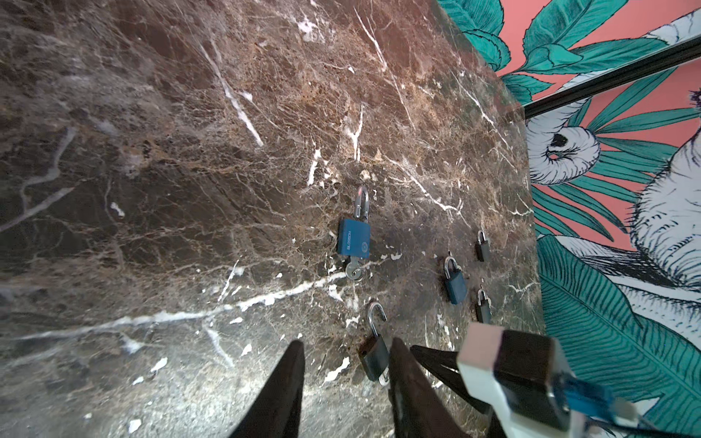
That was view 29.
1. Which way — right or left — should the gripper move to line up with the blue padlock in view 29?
right
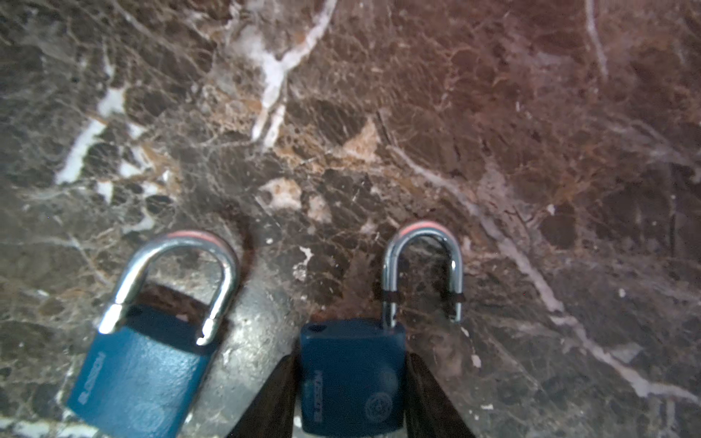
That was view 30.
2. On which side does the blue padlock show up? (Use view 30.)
left
